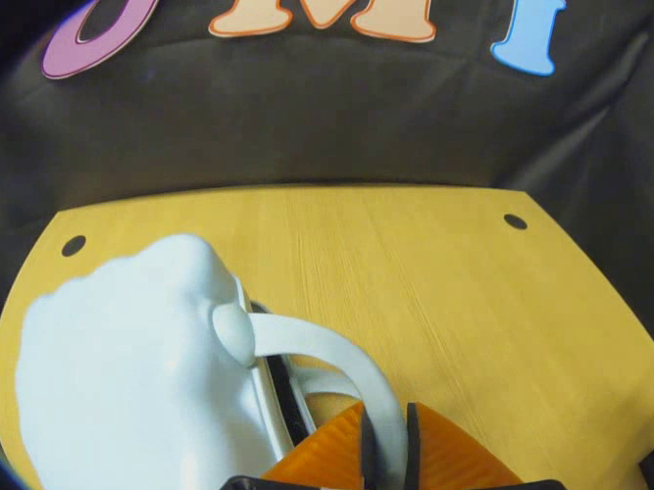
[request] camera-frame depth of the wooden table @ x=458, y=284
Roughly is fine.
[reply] 41 cm
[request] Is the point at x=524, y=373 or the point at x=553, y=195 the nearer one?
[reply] the point at x=524, y=373
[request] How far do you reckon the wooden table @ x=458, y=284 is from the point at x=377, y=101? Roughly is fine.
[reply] 37 cm
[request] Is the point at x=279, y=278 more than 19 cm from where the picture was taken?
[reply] yes
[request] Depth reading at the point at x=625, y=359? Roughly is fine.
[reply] 29 cm
